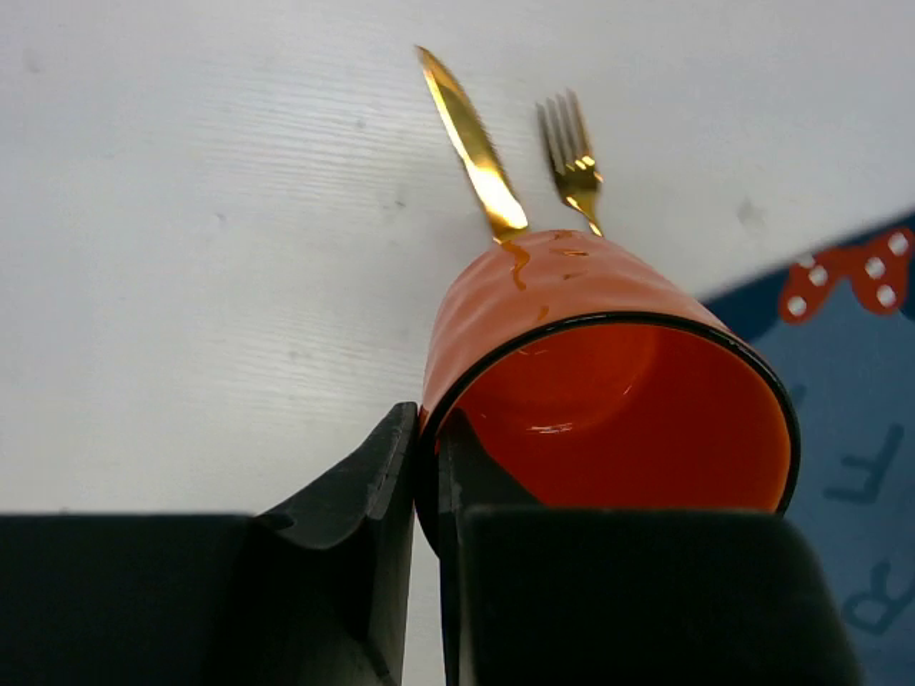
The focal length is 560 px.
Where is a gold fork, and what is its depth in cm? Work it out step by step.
Pixel: (566, 146)
Endpoints: (552, 173), (593, 160)
Span in pixels = sqrt((593 - 552)^2 + (173 - 160)^2) = 43 px
Physical span ≈ 2.2 cm
Distance = focal length * physical span / span in pixels = 560 * 2.2 / 43 = 28.7 cm
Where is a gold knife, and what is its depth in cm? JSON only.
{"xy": [465, 129], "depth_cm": 28.5}
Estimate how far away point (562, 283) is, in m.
0.14
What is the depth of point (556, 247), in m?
0.19
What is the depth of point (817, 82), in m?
0.28
